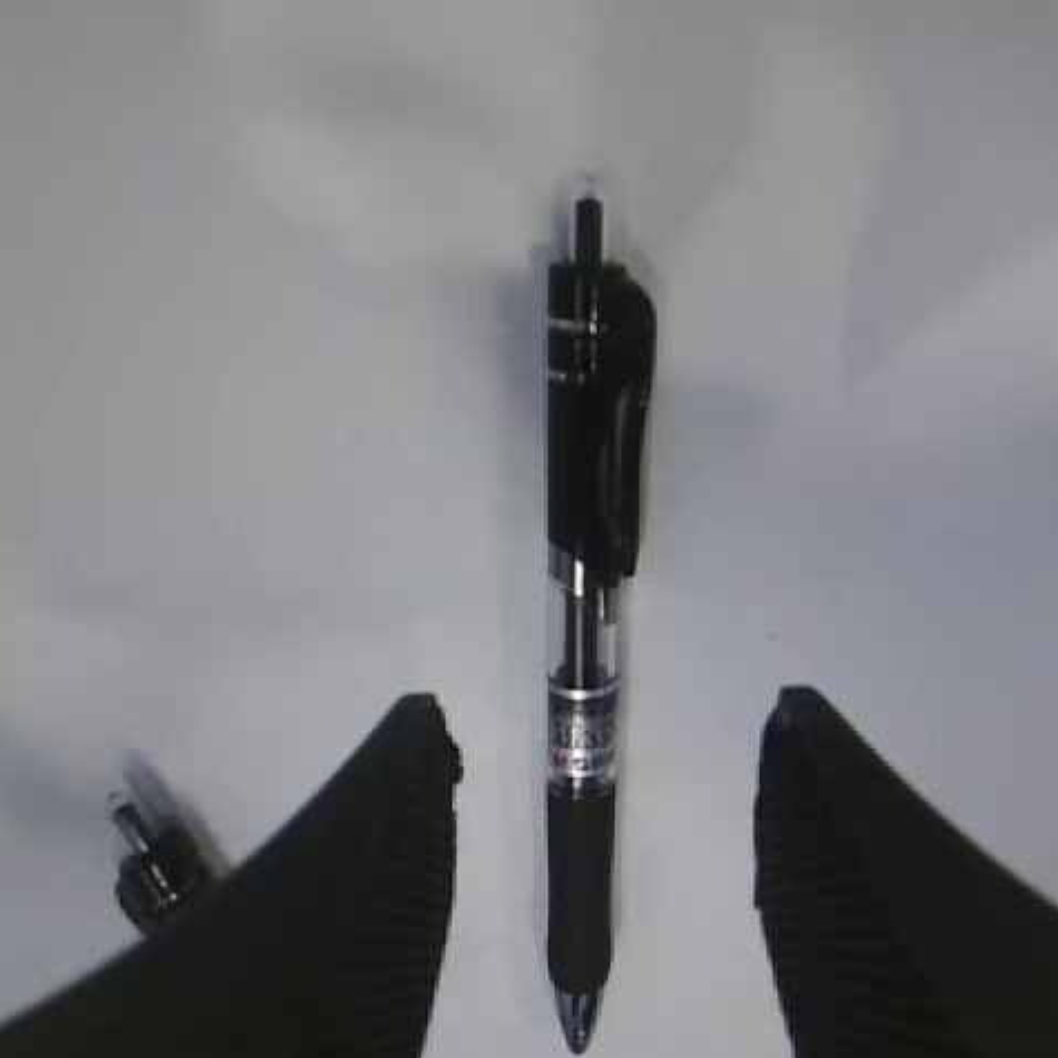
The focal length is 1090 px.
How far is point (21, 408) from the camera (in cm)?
17.8
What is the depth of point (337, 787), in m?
0.094
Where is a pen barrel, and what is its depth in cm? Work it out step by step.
Location: (582, 818)
Endpoints: (551, 892), (611, 892)
Apparent size = 611 - 551 = 60 px
Physical size ≈ 1.0 cm
Depth = focal length × physical size / apparent size = 1090 × 1.0 / 60 = 18.2 cm
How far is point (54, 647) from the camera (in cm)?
19.1
